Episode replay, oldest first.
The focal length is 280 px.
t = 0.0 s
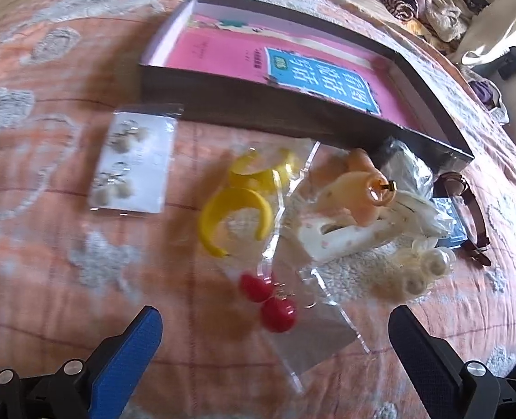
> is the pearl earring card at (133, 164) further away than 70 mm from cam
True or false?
True.
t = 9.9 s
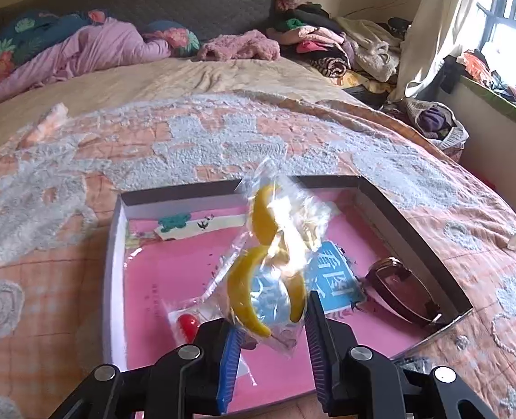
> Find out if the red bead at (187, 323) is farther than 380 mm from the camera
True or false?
False.
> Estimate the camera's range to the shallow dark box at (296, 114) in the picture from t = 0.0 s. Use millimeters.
180 mm.
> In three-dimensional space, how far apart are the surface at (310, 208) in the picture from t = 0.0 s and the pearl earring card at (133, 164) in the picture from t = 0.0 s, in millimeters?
99 mm.
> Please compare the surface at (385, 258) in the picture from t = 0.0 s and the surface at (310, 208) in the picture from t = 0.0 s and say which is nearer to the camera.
The surface at (310, 208) in the picture from t = 0.0 s.
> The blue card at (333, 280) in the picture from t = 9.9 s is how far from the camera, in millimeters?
251 mm.
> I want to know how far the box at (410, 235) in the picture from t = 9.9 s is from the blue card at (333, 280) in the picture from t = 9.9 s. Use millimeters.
109 mm.
